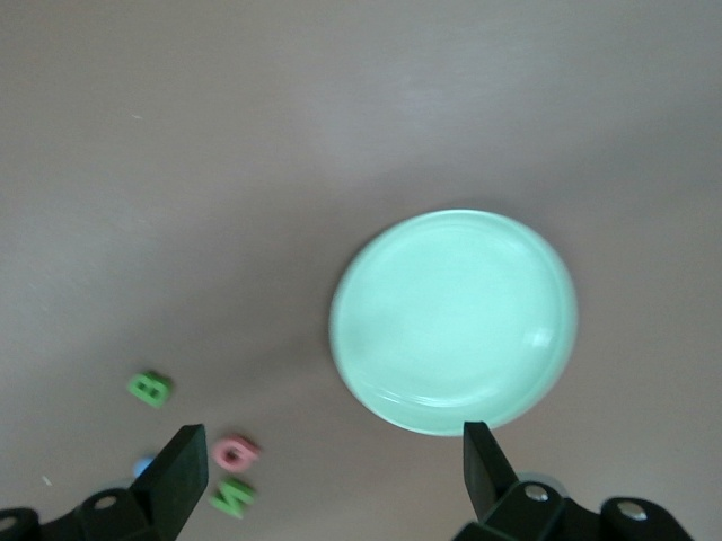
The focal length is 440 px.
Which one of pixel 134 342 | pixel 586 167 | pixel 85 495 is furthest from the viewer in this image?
pixel 85 495

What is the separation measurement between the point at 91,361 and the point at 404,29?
384 millimetres

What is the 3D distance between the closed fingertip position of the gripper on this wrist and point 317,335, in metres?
0.223

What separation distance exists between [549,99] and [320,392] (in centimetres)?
31.4

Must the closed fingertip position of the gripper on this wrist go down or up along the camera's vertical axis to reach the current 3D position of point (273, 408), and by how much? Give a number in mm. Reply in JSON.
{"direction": "down", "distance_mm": 66}

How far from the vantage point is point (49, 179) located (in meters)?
0.348

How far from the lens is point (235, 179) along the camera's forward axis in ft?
1.152

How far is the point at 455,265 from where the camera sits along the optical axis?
36.8 cm

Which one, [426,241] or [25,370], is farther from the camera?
[25,370]

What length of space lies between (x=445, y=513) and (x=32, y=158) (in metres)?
0.488

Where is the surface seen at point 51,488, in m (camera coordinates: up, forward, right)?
(-0.209, 0.418, -0.301)

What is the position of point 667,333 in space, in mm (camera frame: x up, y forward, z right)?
(-55, 392, 275)

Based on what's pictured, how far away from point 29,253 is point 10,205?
40 millimetres

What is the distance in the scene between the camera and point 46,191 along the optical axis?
1.148ft

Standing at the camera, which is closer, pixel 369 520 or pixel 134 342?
pixel 134 342

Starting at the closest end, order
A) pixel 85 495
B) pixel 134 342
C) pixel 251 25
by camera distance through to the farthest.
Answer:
pixel 251 25
pixel 134 342
pixel 85 495

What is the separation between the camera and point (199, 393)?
0.396 m

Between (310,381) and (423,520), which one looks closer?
(310,381)

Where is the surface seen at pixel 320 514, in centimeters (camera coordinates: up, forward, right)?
(-24.1, 43.1, -4.2)

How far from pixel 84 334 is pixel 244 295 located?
0.147 m

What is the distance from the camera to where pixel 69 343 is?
0.382 meters

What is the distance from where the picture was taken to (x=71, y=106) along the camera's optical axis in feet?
1.098

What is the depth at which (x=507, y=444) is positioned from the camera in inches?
16.39

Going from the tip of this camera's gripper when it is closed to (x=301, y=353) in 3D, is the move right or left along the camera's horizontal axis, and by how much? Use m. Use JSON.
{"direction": "left", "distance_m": 0.044}

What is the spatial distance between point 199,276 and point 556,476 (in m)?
0.389

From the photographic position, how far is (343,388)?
39.7cm

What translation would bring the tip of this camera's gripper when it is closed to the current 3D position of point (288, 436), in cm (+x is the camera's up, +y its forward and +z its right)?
(-9.5, 24.5, -6.0)
